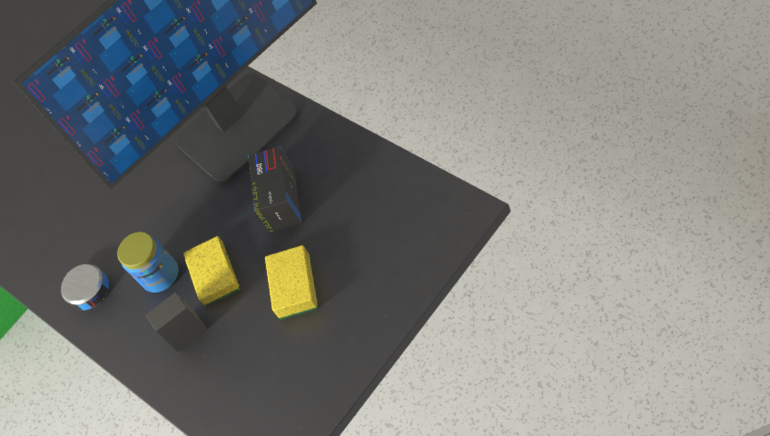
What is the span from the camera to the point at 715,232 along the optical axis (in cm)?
277.4

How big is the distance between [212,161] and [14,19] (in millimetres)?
729

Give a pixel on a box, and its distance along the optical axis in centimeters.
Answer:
[176, 322], 189.0 centimeters

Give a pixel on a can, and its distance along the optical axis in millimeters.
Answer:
[84,286], 2032 millimeters

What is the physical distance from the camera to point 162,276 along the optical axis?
198.9 centimetres

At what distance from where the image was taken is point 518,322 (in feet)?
9.148

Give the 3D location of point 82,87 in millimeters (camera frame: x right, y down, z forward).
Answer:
(-514, -221, 1845)

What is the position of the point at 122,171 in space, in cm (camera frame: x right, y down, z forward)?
(-48.8, -8.7, 201.7)

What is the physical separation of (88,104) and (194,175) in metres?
0.320

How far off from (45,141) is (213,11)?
1.872 feet

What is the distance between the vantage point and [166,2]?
6.127ft

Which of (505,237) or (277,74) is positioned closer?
(505,237)

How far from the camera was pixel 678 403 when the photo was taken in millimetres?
2579

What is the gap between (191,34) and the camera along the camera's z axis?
76.66 inches

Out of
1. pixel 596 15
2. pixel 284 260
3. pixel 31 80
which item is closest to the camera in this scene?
pixel 31 80

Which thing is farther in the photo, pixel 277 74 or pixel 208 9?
pixel 277 74

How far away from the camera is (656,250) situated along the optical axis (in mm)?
2791

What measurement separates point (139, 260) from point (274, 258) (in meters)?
0.241

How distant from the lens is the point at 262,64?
3.458 meters
